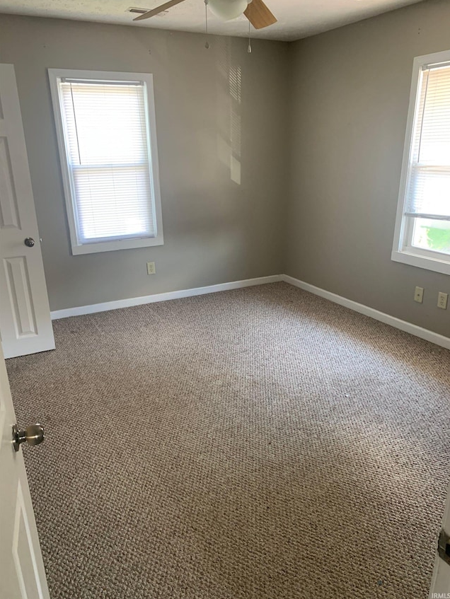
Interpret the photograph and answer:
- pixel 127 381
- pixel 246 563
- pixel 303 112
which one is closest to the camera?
pixel 246 563

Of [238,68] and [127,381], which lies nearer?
[127,381]

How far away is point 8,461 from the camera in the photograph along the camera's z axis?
0.92 metres

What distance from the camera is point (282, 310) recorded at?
169 inches

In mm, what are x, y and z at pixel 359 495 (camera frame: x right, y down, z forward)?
(617, 897, 2019)

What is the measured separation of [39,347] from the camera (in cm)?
345

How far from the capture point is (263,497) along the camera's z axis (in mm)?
2015

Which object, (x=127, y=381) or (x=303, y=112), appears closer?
(x=127, y=381)

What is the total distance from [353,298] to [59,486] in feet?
10.2

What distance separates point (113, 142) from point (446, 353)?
332cm

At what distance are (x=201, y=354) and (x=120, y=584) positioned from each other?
1.89 meters

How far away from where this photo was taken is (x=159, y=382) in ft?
9.85

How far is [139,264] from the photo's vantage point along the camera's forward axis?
439 cm

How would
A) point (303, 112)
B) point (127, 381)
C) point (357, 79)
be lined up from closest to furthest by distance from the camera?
1. point (127, 381)
2. point (357, 79)
3. point (303, 112)

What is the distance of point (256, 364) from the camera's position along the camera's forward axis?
3.22m

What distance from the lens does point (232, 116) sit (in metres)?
4.44

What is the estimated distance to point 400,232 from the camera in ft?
12.0

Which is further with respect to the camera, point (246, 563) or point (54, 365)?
point (54, 365)

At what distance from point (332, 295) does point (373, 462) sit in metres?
2.47

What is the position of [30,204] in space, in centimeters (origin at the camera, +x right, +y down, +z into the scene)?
(-138, -67, 314)

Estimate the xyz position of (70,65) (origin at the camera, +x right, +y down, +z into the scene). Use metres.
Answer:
(-1.28, -1.94, 3.65)

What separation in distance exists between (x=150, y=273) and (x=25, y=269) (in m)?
1.43

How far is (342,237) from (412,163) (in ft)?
3.30
